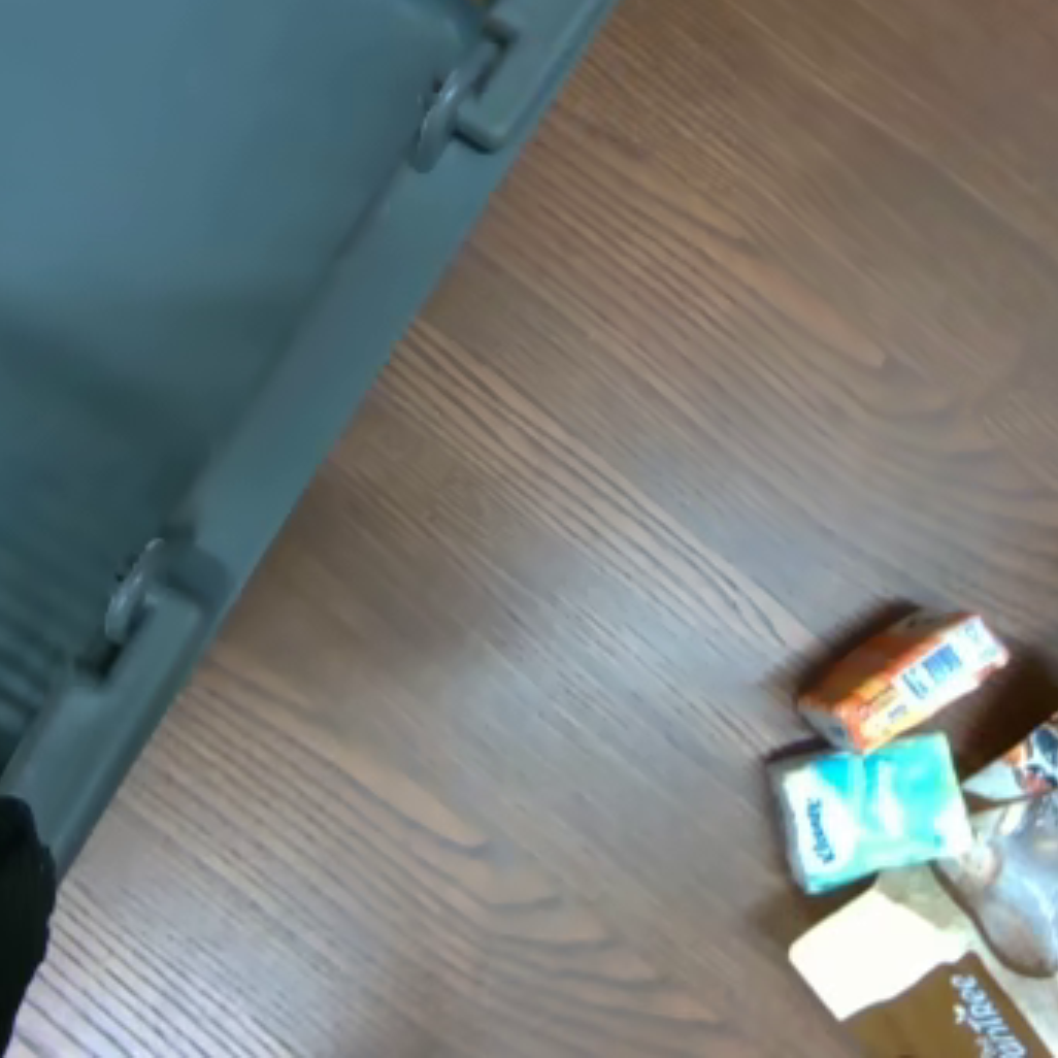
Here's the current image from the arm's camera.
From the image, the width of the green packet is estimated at 5cm.
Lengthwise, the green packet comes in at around 7cm.
